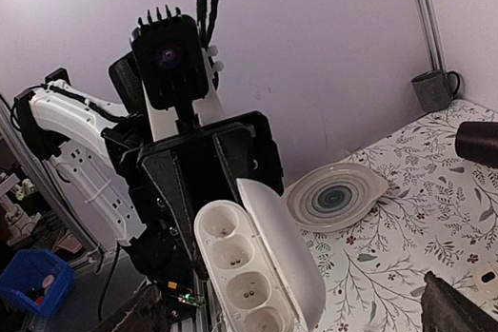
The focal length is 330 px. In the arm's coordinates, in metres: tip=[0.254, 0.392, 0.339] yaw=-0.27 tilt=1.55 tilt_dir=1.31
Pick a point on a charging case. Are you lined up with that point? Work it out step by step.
Charging case: pixel (265, 277)
Spot straight below the gripper: (296, 307)
Error right in the image ≈ -0.010 m
Error up in the image ≈ 0.015 m
Image right, in the arm's axes = (cos(yaw), sin(yaw)) = (cos(-0.27), sin(-0.27)) = (0.964, -0.267)
Image up, in the arm's axes = (-sin(yaw), cos(yaw)) = (0.267, 0.964)
Move = error right × image right + error up × image up = -0.010 × (0.964, -0.267) + 0.015 × (0.267, 0.964) = (-0.006, 0.017) m
Goal = tip + move = (0.254, 0.392) + (-0.006, 0.017) = (0.248, 0.409) m
Distance to move = √((-0.006)² + 0.017²) = 0.018 m
Lined up (within 0.02 m)? 0.018 < 0.02, so yes
